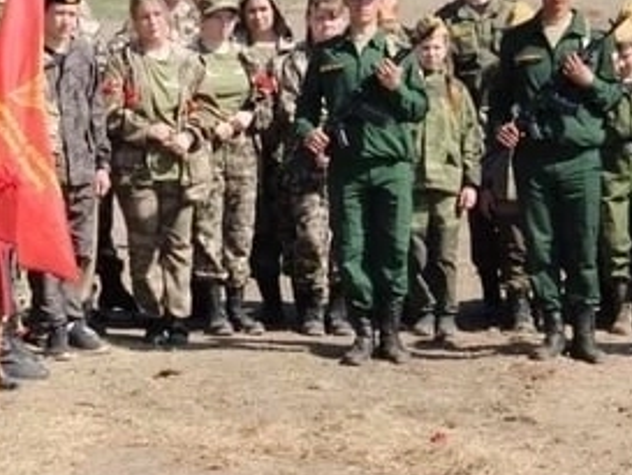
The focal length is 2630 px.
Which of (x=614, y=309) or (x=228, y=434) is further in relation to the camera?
(x=614, y=309)

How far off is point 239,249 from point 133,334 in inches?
31.6

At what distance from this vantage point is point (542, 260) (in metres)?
13.9

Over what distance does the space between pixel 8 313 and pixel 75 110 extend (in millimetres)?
1311

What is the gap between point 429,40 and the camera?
14.2 metres

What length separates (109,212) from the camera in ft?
50.9

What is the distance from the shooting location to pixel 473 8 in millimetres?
15196

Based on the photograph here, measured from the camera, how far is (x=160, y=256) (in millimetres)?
14670

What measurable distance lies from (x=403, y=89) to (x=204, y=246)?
1833 mm

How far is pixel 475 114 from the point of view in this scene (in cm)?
1481

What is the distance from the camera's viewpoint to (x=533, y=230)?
1391 cm

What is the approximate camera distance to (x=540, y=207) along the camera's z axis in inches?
546

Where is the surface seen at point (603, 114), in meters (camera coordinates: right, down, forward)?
(1.49, -0.64, 13.77)

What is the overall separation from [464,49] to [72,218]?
2.47m

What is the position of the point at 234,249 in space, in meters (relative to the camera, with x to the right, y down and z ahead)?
(-0.46, 0.07, 15.05)

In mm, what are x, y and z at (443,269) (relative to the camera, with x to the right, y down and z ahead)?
(708, 181, 14701)

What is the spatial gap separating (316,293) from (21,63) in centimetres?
301

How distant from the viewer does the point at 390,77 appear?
1355 centimetres

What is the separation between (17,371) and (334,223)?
6.14ft

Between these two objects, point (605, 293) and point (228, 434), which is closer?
point (228, 434)

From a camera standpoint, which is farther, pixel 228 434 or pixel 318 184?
pixel 318 184
